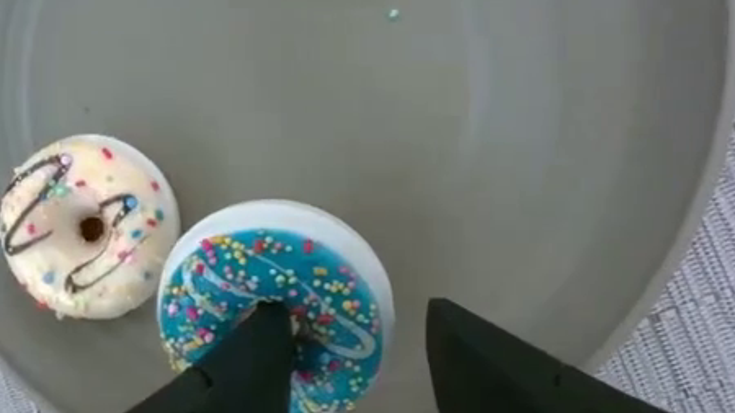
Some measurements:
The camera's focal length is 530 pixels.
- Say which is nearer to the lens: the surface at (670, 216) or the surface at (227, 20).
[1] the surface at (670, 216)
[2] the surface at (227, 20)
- 1
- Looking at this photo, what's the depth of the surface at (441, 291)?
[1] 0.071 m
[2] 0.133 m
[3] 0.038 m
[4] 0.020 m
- 2
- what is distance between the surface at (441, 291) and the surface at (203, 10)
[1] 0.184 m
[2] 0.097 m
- 2
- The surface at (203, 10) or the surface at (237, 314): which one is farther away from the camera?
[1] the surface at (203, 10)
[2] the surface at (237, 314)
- 1
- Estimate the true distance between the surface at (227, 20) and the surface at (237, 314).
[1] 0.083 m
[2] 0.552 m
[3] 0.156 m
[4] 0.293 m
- 1
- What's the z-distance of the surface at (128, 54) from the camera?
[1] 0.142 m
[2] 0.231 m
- 1
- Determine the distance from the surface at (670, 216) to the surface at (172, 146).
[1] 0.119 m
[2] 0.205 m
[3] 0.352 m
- 1
